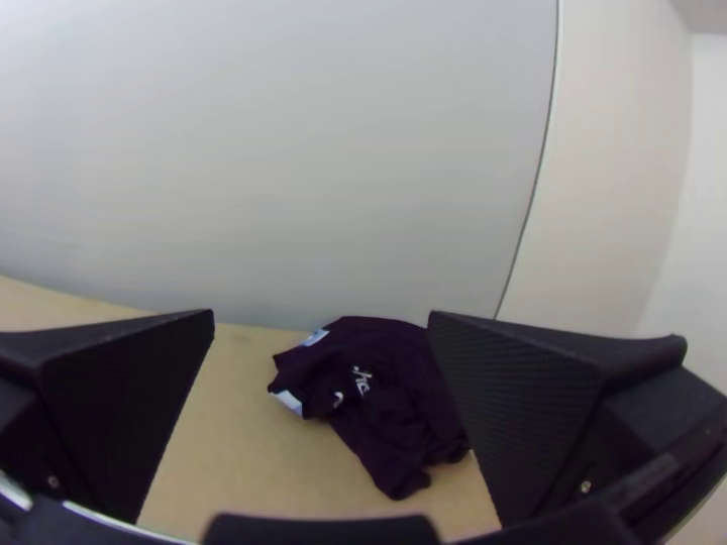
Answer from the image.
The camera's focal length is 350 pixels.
which one closer to camera, the spot at (234, 301) or the spot at (179, 66)? The spot at (179, 66)
I'm wondering how far the spot at (496, 143) is from the spot at (179, 66). Give it in centimetres. Round it. 62 centimetres
What is the distance between the camera and the spot at (200, 201)? Give it in centimetres. Round it. 54 centimetres
From where this photo was taken, how far away is the spot at (607, 161)? Give it in centimetres. Round it. 70 centimetres
How far back from the lens is the spot at (480, 117)? Give it in centimetres. Round it. 61 centimetres
From the camera, how far is the spot at (496, 143)? Give it in centimetres. Round it. 64 centimetres
Report the point-to-point distance between the spot at (607, 161) and the spot at (431, 213). Give it in centimetres. Round it. 53 centimetres
What distance separates the spot at (431, 213) from the camera? Give it in centimetres. Round it. 67 centimetres
